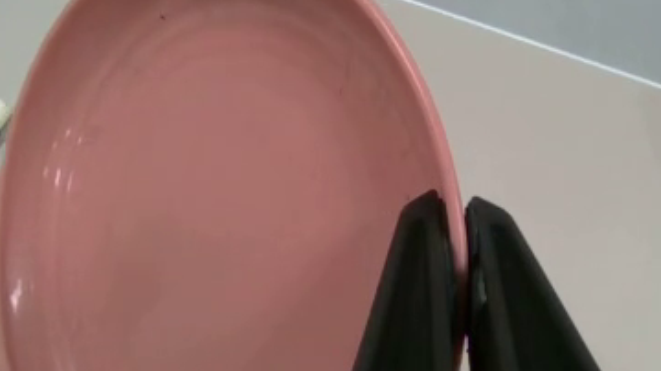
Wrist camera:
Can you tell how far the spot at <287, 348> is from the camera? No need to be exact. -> Approximately 16 centimeters.
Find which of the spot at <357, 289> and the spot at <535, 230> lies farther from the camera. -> The spot at <535, 230> is the farther one.
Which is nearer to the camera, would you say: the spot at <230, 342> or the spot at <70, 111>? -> That would be the spot at <230, 342>.
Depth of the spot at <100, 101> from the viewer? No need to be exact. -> The depth is 20 centimeters.
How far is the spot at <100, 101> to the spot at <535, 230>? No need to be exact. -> Just about 34 centimeters.
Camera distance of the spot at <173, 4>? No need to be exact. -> I'd say 17 centimeters.
